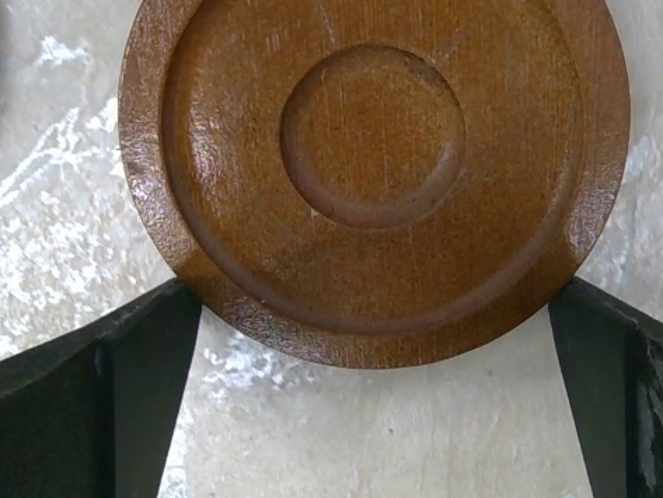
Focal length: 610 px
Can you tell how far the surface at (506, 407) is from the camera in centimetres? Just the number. 16.1
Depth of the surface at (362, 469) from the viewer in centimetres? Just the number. 17.1
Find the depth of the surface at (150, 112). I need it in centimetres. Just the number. 13.1
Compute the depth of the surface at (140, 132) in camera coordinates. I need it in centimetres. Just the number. 13.2
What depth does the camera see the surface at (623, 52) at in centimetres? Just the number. 11.9
